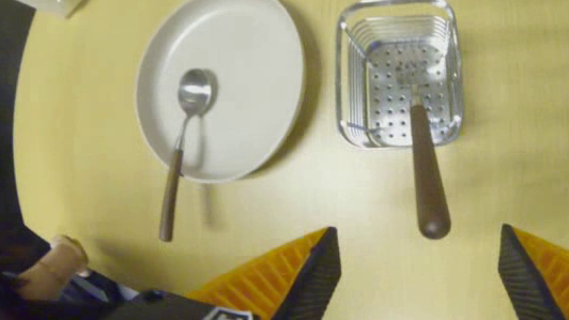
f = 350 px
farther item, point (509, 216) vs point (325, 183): Point (325, 183).
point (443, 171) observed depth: 27.1 cm.
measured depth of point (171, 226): 31.7 cm.
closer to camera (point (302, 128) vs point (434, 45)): Point (434, 45).
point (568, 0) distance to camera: 21.2 cm.
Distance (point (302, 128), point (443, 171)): 13.4 cm.
